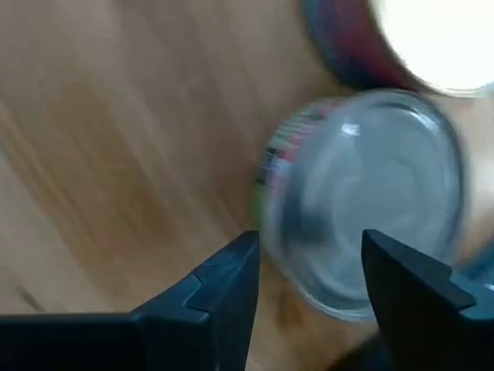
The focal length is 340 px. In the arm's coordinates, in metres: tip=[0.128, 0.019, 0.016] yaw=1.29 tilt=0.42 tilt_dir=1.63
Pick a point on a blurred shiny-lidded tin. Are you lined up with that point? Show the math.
Blurred shiny-lidded tin: at (361, 196)
Going straight down, the gripper lands at: (311, 238)
Gap right in the image ~ 0.019 m
Gap up in the image ~ 0.013 m
Image right, in the arm's axes = (cos(yaw), sin(yaw)) = (cos(1.29), sin(1.29)) = (0.277, 0.961)
Image up, in the arm's axes = (-sin(yaw), cos(yaw)) = (-0.961, 0.277)
Move = gap right * image right + gap up * image up = 0.019 * (0.277, 0.961) + 0.013 * (-0.961, 0.277) = (-0.007, 0.022) m
Target = tip + move = (0.128, 0.019) + (-0.007, 0.022) = (0.121, 0.041) m
Distance to move = sqrt((-0.007)**2 + 0.022**2) = 0.023 m
Lined up (within 0.02 m)? 0.023 >= 0.02, so no
